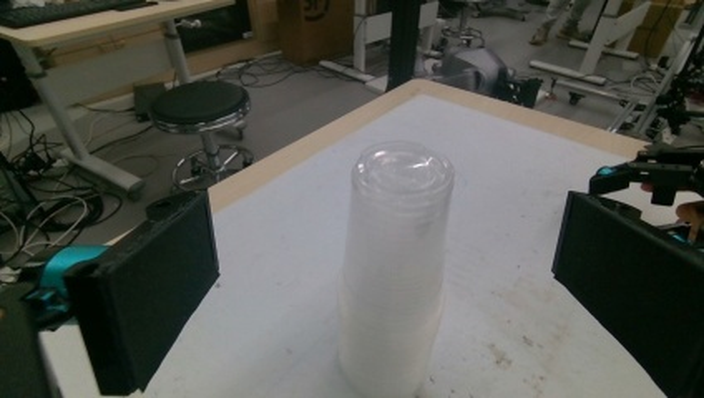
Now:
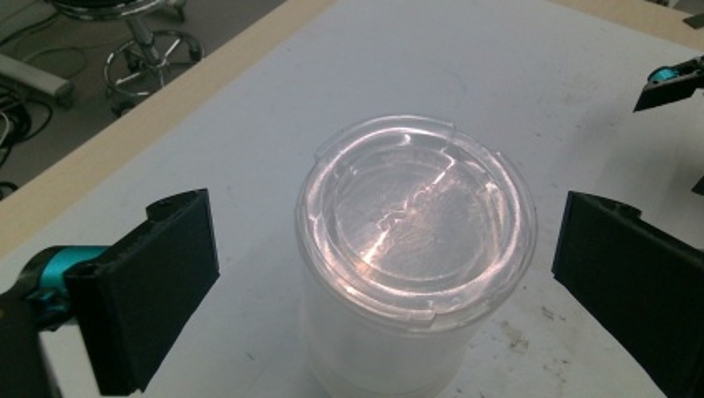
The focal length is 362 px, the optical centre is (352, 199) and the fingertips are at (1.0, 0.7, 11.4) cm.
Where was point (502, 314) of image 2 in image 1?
[490, 338]
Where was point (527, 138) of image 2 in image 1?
[513, 218]
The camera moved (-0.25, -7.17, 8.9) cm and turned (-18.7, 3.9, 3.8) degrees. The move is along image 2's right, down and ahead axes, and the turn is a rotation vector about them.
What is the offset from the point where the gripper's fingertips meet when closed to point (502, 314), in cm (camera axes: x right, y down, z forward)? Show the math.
Match in image 1: (490, 338)
Lens distortion: small
With the camera's turn undone = (490, 338) rotated by (18.7, -3.9, -3.8) degrees = (459, 204)
Parallax in y = 204 - 314 = -110 px
Pixels from centre = 204 - 199 = 5 px
Depth = (focal length * move down - pixels from centre * move ahead) / parallax = (362 * (-7.17) - 5 * 8.9) / (-110) = (-2595.54 - 44.5) / (-110) = -2640.04 / (-110) = 24.0 cm
Right of the camera = (x - centre x) * depth / focal length = (502 - 352) * 24.0 / 362 = 9.9 cm
Down from the camera = (y - centre y) * depth / focal length = (314 - 199) * 24.0 / 362 = 7.6 cm
From the fingertips = (right, down, depth) - fingertips = (9.9, 7.6, 24.0) - (1.0, 0.7, 11.4) = (8.9, 6.9, 12.6) cm
Between the fingers? no
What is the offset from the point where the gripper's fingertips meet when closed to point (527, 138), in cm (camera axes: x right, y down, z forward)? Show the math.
Match in image 1: (513, 218)
Lens distortion: small
With the camera's turn undone = (513, 218) rotated by (18.7, -3.9, -3.8) degrees = (487, 88)
Parallax in y = 88 - 138 = -50 px
Pixels from centre = 88 - 199 = -111 px
Depth = (focal length * move down - pixels from centre * move ahead) / parallax = (362 * (-7.17) - (-111) * 8.9) / (-50) = (-2595.54 - (-987.9)) / (-50) = -1607.64 / (-50) = 32.2 cm
Right of the camera = (x - centre x) * depth / focal length = (527 - 352) * 32.2 / 362 = 15.6 cm
Down from the camera = (y - centre y) * depth / focal length = (138 - 199) * 32.2 / 362 = -5.4 cm
From the fingertips = (right, down, depth) - fingertips = (15.6, -5.4, 32.2) - (1.0, 0.7, 11.4) = (14.6, -6.1, 20.8) cm
Between the fingers? no
